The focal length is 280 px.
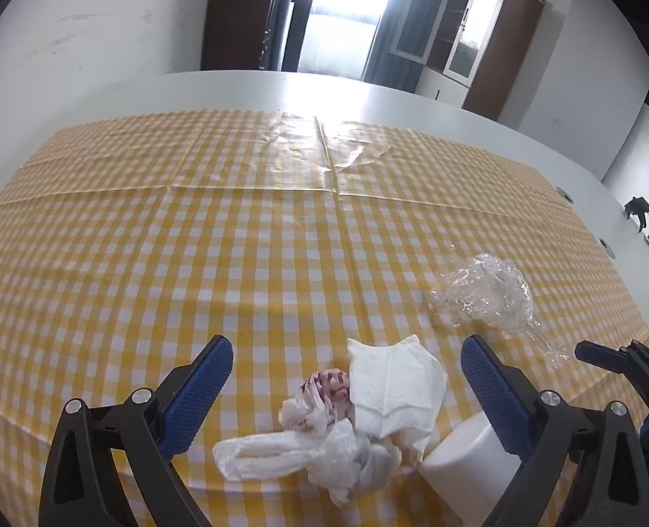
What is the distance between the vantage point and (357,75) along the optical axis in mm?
2806

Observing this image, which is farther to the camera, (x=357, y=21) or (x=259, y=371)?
(x=357, y=21)

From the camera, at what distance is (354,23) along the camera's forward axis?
2307 mm

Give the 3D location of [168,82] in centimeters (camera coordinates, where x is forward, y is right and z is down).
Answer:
(56.5, -43.1, -48.0)

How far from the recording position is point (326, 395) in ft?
0.414

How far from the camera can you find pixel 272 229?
260mm

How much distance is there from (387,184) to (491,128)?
0.728m

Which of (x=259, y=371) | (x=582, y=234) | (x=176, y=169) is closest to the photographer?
(x=259, y=371)

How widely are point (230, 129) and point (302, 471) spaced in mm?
436

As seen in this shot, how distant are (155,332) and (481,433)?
0.215 meters

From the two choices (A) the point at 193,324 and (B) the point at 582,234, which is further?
(B) the point at 582,234

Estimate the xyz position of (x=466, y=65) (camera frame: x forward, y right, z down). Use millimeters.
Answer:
(1697, 1127, -1631)

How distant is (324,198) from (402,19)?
3.041m

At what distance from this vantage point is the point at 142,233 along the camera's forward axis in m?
0.229

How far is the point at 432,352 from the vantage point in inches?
7.90

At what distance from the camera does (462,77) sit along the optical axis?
5.726 feet

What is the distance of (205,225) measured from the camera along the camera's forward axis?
0.816ft

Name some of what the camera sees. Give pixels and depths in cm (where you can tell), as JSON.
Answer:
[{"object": "crumpled clear plastic wrap", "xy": [486, 293]}, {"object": "cabinet", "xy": [481, 39], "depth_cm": 144.0}, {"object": "grey table", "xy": [481, 131], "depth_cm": 68.1}, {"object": "crumpled white paper napkin", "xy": [396, 394], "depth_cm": 13.2}, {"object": "yellow checked tablecloth", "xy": [204, 233], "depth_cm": 24.3}, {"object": "pink-printed scrap", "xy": [333, 390], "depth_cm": 13.0}]
